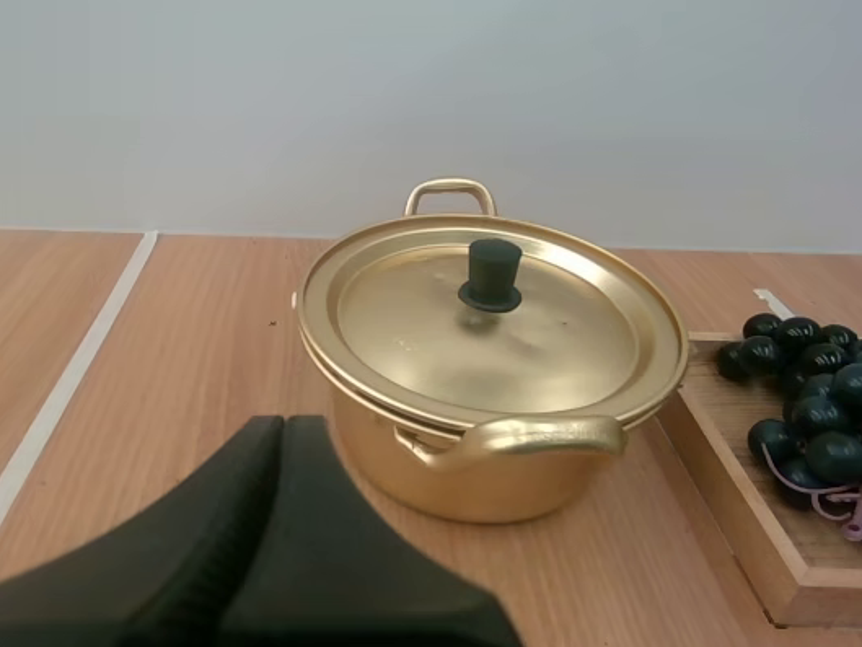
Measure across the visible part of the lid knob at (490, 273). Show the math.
Real size ~ 3.2 cm
Opposite edges: (489, 311), (491, 238)
Size in the image = sqrt((491 - 489)**2 + (311 - 238)**2) = 73 px
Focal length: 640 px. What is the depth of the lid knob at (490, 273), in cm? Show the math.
Depth = focal length * real size / size in the image = 640 * 3.2 / 73 = 28.1 cm
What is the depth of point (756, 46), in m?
0.42
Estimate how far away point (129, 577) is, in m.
0.06
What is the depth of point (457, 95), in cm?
44.2
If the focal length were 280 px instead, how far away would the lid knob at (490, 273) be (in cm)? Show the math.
Depth = focal length * real size / size in the image = 280 * 3.2 / 73 = 12.3 cm
